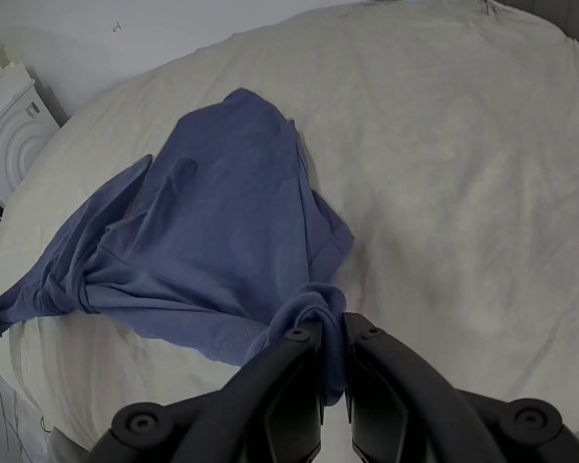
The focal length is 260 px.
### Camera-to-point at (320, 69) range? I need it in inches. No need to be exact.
16 inches

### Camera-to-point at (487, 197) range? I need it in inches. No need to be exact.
8 inches

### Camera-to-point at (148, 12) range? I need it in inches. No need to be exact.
29 inches

